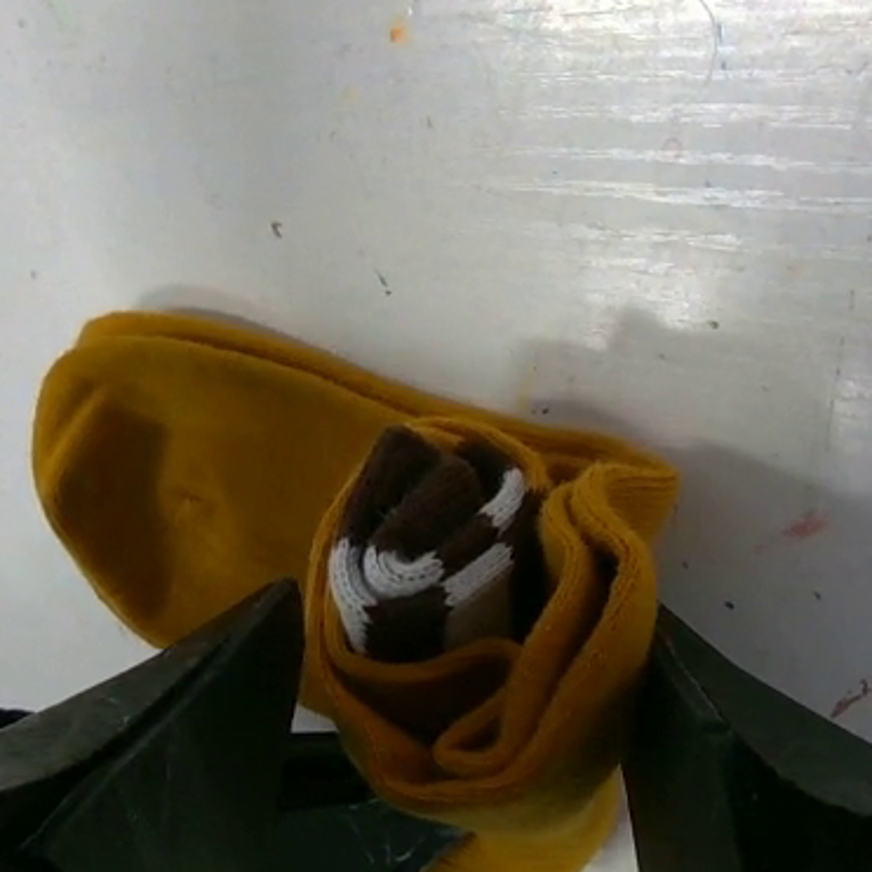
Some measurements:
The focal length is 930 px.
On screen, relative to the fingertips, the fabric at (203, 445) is higher.
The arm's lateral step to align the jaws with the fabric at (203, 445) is 53 mm to the left.
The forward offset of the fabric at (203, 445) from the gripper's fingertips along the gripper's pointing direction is 47 mm.
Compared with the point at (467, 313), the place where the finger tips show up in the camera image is lower.
